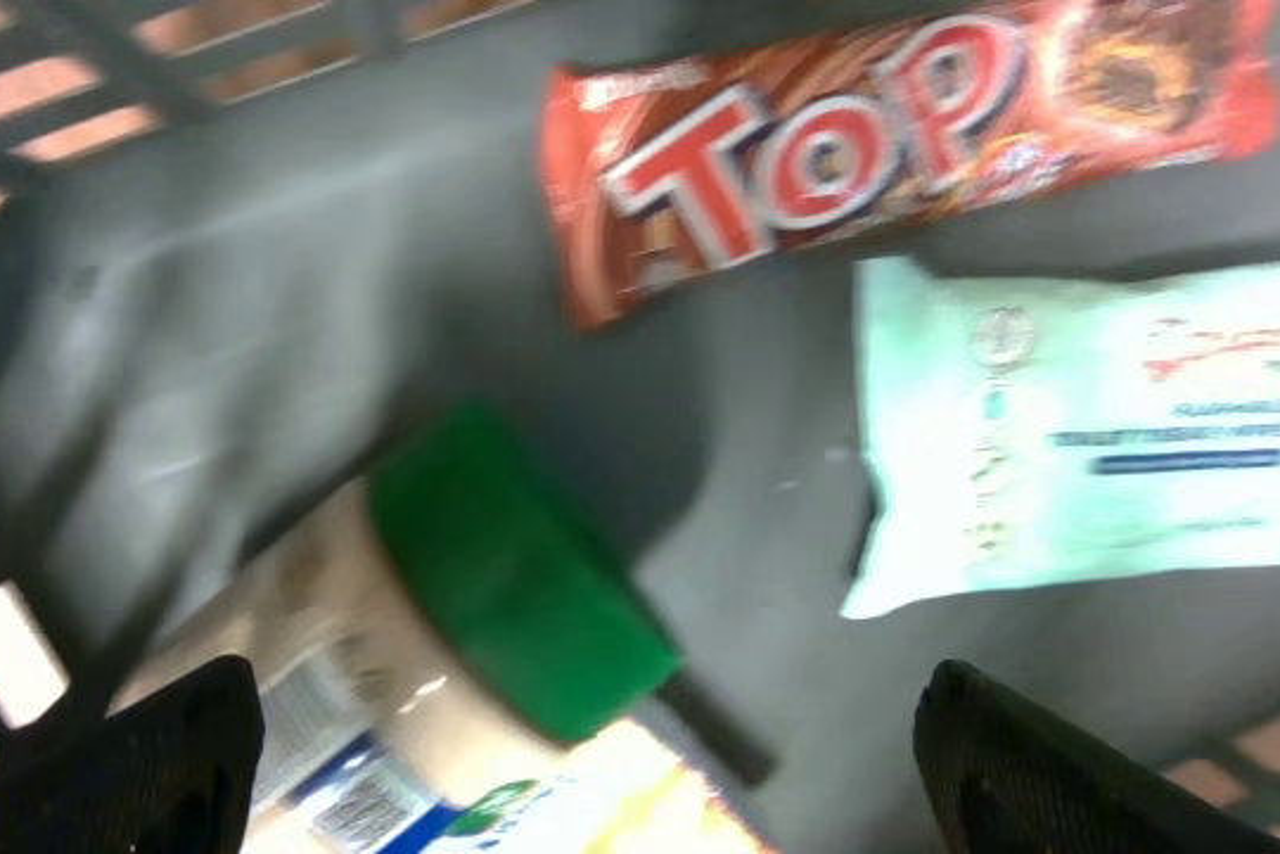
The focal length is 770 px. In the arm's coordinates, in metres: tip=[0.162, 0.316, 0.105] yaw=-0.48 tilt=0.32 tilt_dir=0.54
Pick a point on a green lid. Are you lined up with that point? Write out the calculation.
Green lid: at (513, 577)
Going straight down, the gripper lands at: (550, 615)
Offset right in the image ≈ -0.005 m
Offset up in the image ≈ 0.006 m
Image right, in the arm's axes = (cos(yaw), sin(yaw)) = (cos(-0.48), sin(-0.48)) = (0.887, -0.462)
Image up, in the arm's axes = (-sin(yaw), cos(yaw)) = (0.462, 0.887)
Move = offset right · image right + offset up · image up = -0.005 · (0.887, -0.462) + 0.006 · (0.462, 0.887) = (-0.002, 0.008) m
Target = tip + move = (0.162, 0.316) + (-0.002, 0.008) = (0.160, 0.324) m
Distance to move = √((-0.002)² + 0.008²) = 0.008 m
Lined up (within 0.02 m)? 0.008 < 0.02, so yes
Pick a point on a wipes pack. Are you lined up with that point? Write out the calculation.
Wipes pack: at (1096, 416)
Going straight down, the gripper lands at: (550, 615)
Offset right in the image ≈ 0.130 m
Offset up in the image ≈ 0.023 m
Image right, in the arm's axes = (cos(yaw), sin(yaw)) = (cos(-0.48), sin(-0.48)) = (0.887, -0.462)
Image up, in the arm's axes = (-sin(yaw), cos(yaw)) = (0.462, 0.887)
Move = offset right · image right + offset up · image up = 0.130 · (0.887, -0.462) + 0.023 · (0.462, 0.887) = (0.126, -0.040) m
Target = tip + move = (0.162, 0.316) + (0.126, -0.040) = (0.288, 0.276) m
Distance to move = √(0.126² + (-0.040)²) = 0.132 m
Lined up (within 0.02 m)? 0.132 ≥ 0.02, so no
